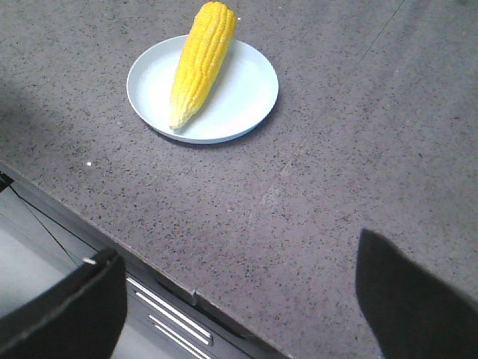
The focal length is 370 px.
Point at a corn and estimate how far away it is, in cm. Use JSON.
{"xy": [202, 60], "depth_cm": 42.8}
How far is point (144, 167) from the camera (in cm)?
39.8
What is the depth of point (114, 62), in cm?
49.1
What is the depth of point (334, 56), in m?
0.522
